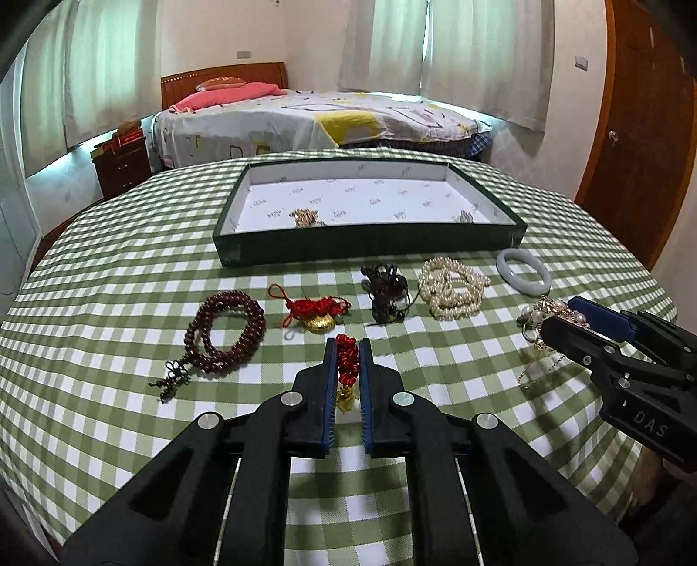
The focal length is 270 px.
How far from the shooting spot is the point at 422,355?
0.170m

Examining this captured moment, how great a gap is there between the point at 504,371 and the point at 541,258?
197mm

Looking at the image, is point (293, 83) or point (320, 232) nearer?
point (320, 232)

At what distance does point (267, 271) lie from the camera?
0.230 m

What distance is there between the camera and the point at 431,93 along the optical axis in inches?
58.06

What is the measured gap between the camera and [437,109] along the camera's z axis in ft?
4.345

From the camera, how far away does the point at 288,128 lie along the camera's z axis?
24.35 inches

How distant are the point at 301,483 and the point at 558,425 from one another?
0.547ft

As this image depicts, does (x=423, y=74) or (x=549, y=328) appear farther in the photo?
(x=423, y=74)

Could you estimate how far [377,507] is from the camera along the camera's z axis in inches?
3.86

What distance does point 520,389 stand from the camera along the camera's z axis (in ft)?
0.489

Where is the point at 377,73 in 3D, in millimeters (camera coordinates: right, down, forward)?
(218, -1577, 1589)

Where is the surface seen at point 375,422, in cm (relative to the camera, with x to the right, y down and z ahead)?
(0.8, 4.2, 7.2)

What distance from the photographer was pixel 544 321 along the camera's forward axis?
129 millimetres

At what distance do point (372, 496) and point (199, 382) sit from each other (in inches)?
4.89

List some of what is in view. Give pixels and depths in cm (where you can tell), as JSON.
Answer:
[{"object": "woven checked cloth", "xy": [131, 436]}, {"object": "red knotted-cord charm", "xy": [347, 364]}, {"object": "green tray", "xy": [370, 250], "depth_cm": 24.7}, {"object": "glossy pale bangle", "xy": [523, 270]}]

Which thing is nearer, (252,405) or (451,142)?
(252,405)

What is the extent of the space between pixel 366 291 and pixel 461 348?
0.088m
